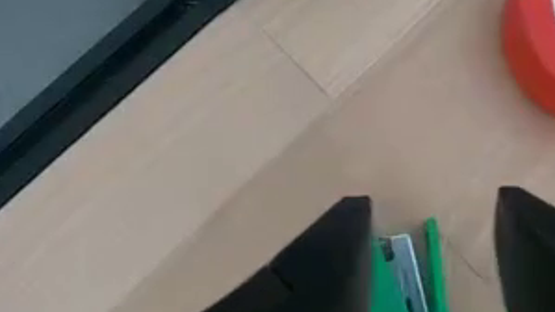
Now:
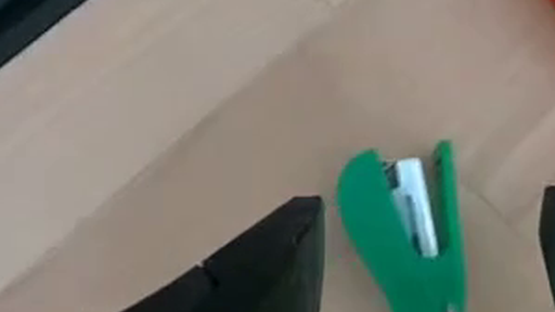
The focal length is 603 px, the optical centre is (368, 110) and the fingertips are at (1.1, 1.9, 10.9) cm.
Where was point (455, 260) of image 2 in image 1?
out of view
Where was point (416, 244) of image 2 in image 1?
[410, 308]
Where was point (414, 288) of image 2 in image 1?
out of view
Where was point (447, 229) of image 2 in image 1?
[434, 294]
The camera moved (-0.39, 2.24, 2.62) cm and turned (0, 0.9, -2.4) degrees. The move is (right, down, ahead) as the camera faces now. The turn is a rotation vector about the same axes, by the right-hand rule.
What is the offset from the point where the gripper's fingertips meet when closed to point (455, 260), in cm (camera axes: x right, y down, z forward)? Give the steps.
Match in image 1: out of view, so can't triangulate
Depth by eye ≈ 12.5 cm
Right of the camera = (x - centre x) * depth / focal length = (455 - 368) * 12.5 / 603 = 1.8 cm
Down from the camera = (y - centre y) * depth / focal length = (260 - 110) * 12.5 / 603 = 3.1 cm
Offset = (right, down, depth) - fingertips = (1.8, 3.1, 12.5) - (1.1, 1.9, 10.9) = (0.7, 1.2, 1.6) cm
Between the fingers? maybe
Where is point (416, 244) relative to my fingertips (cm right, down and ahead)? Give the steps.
Match in image 1: (410, 308)
Lens distortion: small
Corrected for the turn = (410, 308) rotated by (0, -0.9, 2.4) degrees = (392, 309)
Parallax in y = 309 - 244 = 65 px
Pixels from centre = 309 - 110 = 199 px
Depth = (focal length * move down - pixels from centre * move ahead) / parallax = (603 * 2.24 - 199 * 2.62) / 65 = (1350.72 - 521.38) / 65 = 829.34 / 65 = 12.8 cm
Right of the camera = (x - centre x) * depth / focal length = (416 - 368) * 12.8 / 603 = 1.0 cm
Down from the camera = (y - centre y) * depth / focal length = (244 - 110) * 12.8 / 603 = 2.8 cm
Offset = (right, down, depth) - fingertips = (1.0, 2.8, 12.8) - (1.1, 1.9, 10.9) = (-0.1, 0.9, 1.9) cm
Between the fingers? maybe
